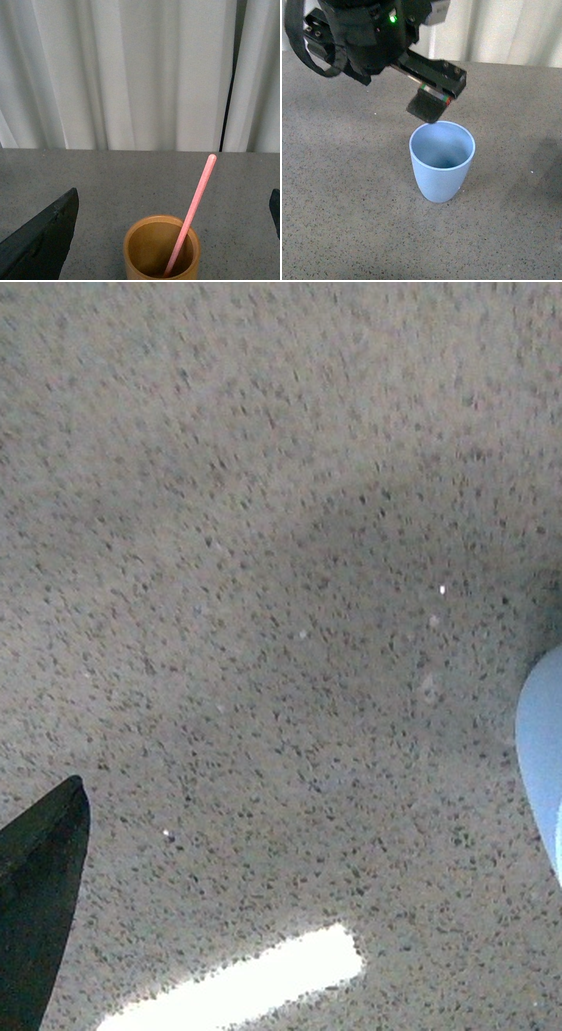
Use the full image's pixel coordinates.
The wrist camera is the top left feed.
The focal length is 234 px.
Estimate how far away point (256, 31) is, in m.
0.486
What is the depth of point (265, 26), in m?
0.479
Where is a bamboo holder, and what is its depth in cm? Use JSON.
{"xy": [162, 248], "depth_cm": 30.0}
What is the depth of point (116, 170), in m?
0.590
